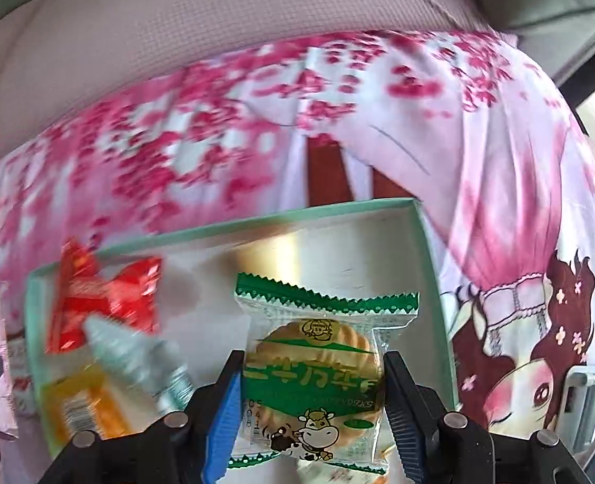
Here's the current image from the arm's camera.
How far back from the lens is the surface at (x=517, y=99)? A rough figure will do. It's 9 in away.
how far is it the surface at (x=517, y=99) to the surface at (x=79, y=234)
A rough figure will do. Roughly 16 in.
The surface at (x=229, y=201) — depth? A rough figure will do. 9 in, roughly.
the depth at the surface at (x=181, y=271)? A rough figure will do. 8 in, roughly.
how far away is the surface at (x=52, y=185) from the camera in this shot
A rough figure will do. 9 in.
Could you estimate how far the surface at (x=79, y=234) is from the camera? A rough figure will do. 9 in from the camera.
